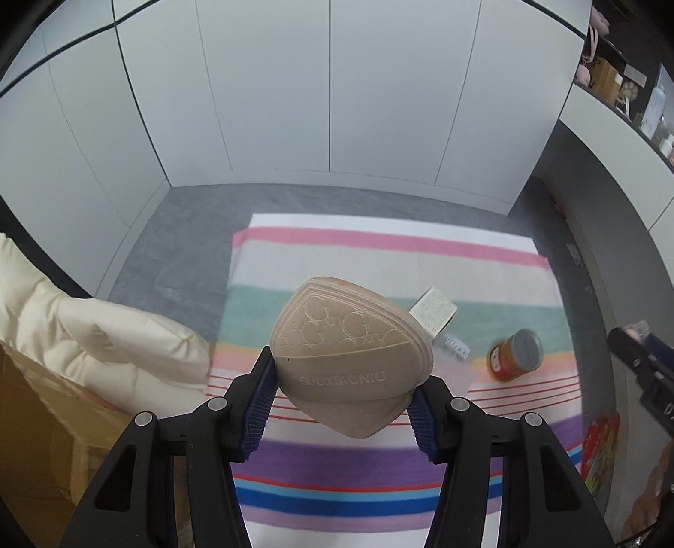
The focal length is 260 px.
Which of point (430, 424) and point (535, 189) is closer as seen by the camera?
point (430, 424)

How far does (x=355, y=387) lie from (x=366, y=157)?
42.21 inches

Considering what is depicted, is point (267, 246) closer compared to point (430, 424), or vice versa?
point (430, 424)

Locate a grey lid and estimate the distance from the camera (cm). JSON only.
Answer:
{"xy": [517, 355], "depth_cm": 24.6}

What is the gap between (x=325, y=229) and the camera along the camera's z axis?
16.33 inches

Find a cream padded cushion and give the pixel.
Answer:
(81, 323)

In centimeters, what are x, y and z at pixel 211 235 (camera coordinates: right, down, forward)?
(-52.7, -16.4, 101.3)

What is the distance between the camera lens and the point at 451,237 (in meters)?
0.416

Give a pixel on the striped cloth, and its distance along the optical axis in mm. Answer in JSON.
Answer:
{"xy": [382, 254], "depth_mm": 390}

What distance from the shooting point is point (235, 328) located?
0.318 m

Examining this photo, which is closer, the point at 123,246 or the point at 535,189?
the point at 123,246

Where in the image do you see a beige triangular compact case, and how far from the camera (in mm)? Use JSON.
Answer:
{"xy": [352, 353], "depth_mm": 87}

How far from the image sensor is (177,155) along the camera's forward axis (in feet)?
3.413

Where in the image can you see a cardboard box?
(34, 426)

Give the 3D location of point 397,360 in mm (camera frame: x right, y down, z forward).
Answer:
(20, 29, 83)

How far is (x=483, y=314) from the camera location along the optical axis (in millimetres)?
338

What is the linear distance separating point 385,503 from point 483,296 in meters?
0.314

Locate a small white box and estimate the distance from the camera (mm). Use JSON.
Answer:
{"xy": [433, 310], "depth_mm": 285}

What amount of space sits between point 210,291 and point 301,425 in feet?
2.452

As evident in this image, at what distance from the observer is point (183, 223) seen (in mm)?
1057

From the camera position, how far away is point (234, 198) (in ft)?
3.717

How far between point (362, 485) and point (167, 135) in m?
1.414

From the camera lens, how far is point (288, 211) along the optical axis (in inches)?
42.56
